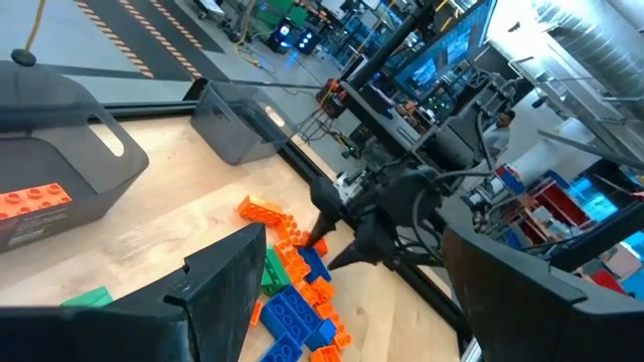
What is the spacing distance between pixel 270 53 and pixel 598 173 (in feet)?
17.14

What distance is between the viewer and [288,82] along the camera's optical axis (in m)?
4.48

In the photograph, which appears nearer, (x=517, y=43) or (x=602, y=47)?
(x=602, y=47)

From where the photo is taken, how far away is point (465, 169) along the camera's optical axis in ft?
1.42

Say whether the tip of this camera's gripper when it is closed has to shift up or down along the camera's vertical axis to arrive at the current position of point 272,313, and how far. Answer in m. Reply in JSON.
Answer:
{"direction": "down", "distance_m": 0.135}

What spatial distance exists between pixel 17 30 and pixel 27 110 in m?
2.06

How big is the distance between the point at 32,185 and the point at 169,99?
2.16 metres

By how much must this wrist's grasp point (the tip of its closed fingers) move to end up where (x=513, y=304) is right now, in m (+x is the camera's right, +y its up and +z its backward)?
(0.032, -0.008, 0.038)

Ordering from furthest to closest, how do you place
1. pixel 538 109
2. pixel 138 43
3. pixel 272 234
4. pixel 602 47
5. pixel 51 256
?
pixel 538 109, pixel 602 47, pixel 138 43, pixel 272 234, pixel 51 256

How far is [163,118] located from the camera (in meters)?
0.56

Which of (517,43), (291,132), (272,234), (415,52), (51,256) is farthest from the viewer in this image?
(517,43)

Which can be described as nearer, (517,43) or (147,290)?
(147,290)

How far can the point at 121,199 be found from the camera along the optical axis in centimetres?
38.6

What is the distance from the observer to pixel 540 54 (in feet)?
14.60

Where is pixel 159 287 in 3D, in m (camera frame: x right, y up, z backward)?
(-0.033, -0.020, -0.064)

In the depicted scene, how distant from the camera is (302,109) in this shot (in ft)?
13.52

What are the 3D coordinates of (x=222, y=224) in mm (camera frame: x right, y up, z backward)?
(-149, -59, -477)

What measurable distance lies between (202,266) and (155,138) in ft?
1.65

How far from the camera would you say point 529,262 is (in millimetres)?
74

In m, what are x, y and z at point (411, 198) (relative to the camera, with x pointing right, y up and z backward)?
(0.102, -0.017, -0.385)

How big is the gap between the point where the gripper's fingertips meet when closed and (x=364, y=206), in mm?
363

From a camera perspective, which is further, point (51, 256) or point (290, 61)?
point (290, 61)

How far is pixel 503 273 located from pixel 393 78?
1.22 meters

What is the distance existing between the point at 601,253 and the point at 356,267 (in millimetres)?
472

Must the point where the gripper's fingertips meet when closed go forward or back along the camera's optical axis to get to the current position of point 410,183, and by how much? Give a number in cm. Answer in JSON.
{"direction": "forward", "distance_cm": 27.4}

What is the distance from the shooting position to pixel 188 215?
0.44 meters

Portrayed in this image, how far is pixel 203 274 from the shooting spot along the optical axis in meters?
0.07
